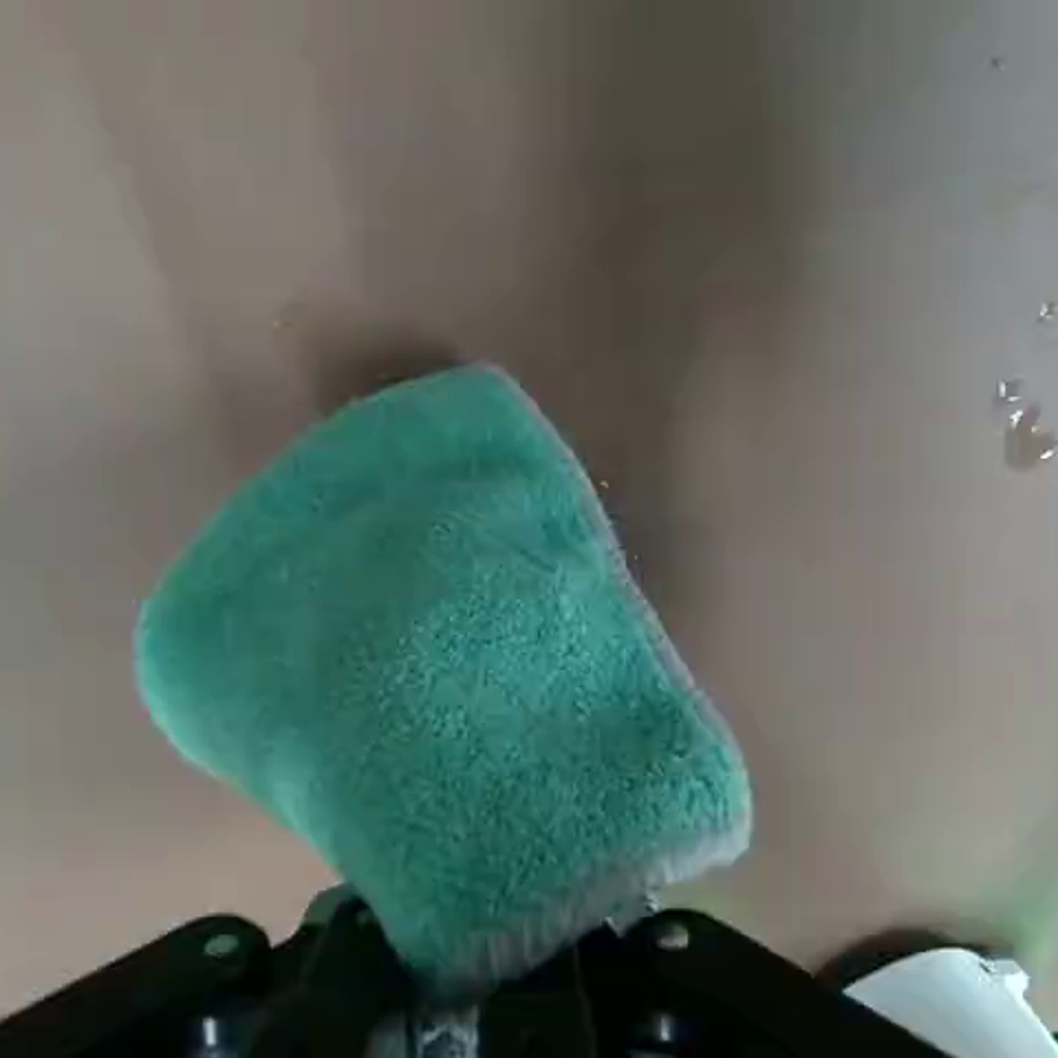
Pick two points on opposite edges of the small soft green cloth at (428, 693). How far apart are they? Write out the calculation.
Real span: about 6.8 cm
Opposite edges: (248, 795), (631, 581)
Span in the image = sqrt((631 - 248)^2 + (795 - 581)^2) = 439 px
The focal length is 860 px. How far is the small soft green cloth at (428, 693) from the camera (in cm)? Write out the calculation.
Distance = focal length * real span / span in the image = 860 * 6.8 / 439 = 13.3 cm
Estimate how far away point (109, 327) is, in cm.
17.6
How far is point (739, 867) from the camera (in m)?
0.355
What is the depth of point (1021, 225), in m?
0.243
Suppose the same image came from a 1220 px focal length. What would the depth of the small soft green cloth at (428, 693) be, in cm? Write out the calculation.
Distance = focal length * real span / span in the image = 1220 * 6.8 / 439 = 18.9 cm
